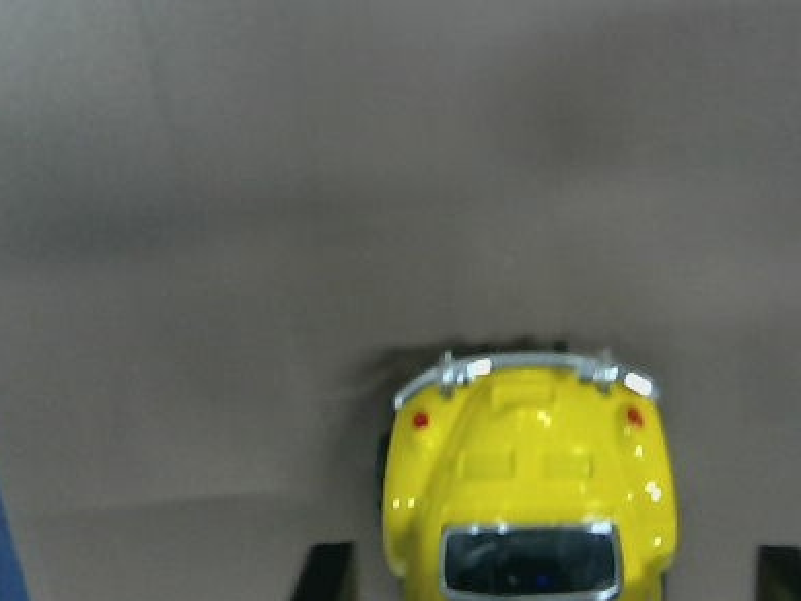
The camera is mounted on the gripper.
To face the yellow beetle car head-on, the hand should translate 0.00 m left and 0.02 m up.
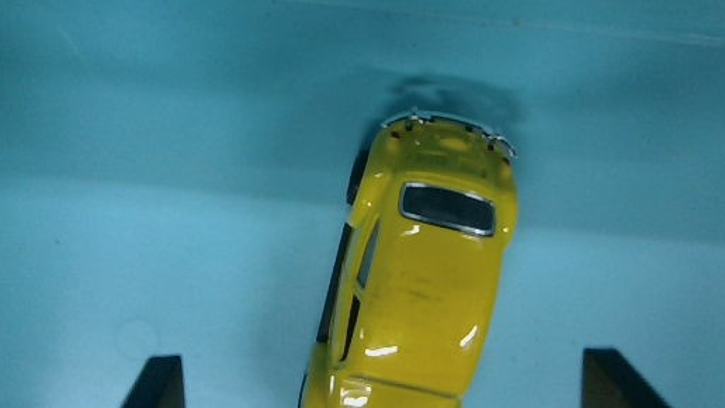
To face the yellow beetle car head-on, the hand should translate 0.02 m right and 0.04 m up.
